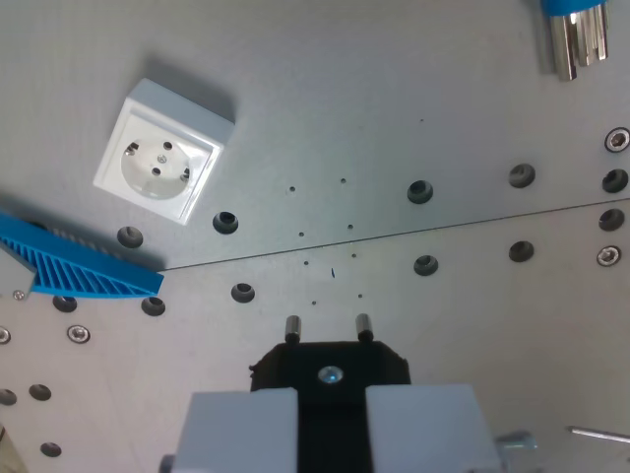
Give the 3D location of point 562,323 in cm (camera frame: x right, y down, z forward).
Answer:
(19.2, 5.9, 47.8)

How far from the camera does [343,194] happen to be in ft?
1.379

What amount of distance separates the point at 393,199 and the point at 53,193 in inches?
9.07

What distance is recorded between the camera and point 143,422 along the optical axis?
515 mm

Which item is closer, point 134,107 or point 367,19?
point 134,107

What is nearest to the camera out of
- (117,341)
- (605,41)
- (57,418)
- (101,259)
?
(605,41)

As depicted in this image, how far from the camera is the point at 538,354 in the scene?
0.492 metres

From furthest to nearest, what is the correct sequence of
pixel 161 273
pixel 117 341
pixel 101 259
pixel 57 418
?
pixel 57 418 → pixel 117 341 → pixel 161 273 → pixel 101 259

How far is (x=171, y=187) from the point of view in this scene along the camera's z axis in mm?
370

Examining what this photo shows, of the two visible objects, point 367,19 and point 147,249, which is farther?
point 147,249

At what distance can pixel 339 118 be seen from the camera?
39.5cm

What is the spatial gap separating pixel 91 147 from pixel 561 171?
0.313 meters

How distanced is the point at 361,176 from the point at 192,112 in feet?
0.390

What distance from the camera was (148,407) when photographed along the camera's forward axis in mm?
507

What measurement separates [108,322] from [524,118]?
331 millimetres

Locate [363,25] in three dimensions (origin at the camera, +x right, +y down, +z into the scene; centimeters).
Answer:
(2.9, -13.3, 36.9)

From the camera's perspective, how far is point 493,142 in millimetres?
406

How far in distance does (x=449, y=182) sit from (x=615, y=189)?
116mm

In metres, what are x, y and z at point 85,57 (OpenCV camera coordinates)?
(-0.140, -0.115, 0.374)

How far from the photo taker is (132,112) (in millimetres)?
343

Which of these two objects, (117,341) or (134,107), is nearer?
(134,107)

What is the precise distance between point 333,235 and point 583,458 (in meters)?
0.322

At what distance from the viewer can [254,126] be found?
39.6 cm
